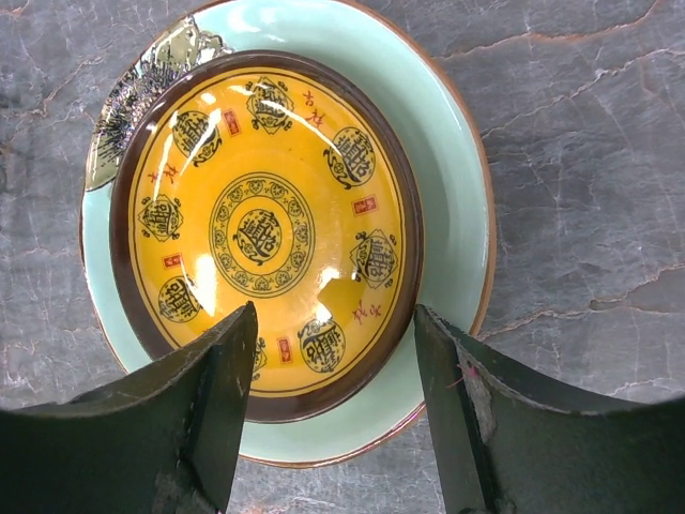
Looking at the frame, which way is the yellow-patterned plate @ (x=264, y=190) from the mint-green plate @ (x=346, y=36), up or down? down
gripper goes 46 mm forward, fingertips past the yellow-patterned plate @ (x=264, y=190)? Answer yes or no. no
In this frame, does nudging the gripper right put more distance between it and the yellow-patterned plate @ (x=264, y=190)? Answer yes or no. yes
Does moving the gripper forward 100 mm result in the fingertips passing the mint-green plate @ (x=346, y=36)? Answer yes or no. yes
